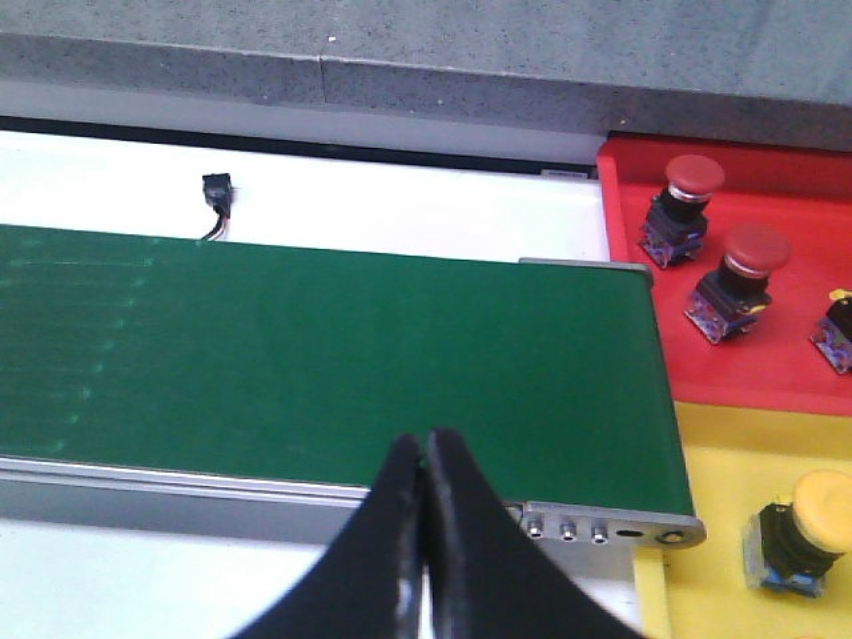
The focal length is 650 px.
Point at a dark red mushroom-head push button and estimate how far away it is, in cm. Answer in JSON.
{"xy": [675, 222], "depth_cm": 45.4}
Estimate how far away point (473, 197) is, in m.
0.53
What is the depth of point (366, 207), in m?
0.52
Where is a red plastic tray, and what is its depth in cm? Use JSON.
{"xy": [794, 189], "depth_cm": 52.7}
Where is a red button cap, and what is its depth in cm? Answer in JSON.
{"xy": [696, 173], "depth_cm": 43.1}
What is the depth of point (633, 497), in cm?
29.5
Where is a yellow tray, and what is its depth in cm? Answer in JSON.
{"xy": [747, 453], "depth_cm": 38.3}
